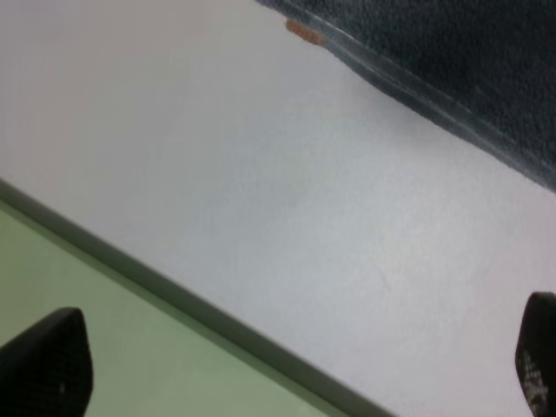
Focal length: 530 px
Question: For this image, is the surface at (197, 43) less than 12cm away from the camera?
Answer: no

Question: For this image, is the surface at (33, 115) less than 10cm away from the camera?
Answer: no

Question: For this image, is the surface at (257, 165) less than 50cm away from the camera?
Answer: yes

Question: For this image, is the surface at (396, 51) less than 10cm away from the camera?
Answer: no

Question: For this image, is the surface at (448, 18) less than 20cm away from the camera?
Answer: yes

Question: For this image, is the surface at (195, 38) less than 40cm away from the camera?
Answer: yes

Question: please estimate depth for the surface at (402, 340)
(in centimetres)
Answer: ~20.6cm

